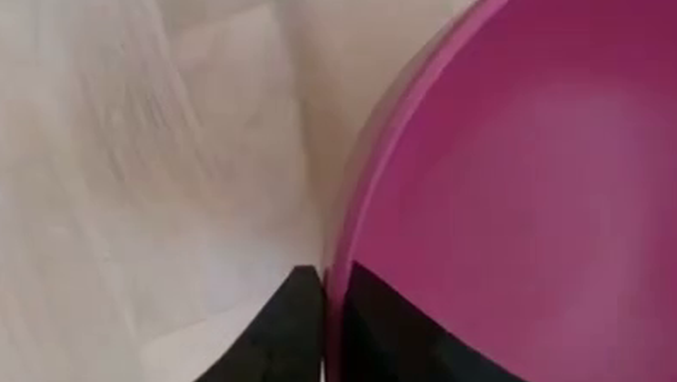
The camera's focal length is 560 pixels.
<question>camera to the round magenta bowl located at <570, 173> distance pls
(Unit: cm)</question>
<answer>14.2 centimeters</answer>
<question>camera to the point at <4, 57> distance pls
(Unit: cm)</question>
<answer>15.1 centimeters</answer>
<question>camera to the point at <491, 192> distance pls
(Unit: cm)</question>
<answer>13.6 centimeters</answer>
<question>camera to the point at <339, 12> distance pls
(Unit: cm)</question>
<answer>18.4 centimeters</answer>
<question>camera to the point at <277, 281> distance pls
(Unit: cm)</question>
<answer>19.3 centimeters</answer>
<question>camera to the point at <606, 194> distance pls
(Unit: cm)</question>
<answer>14.6 centimeters</answer>
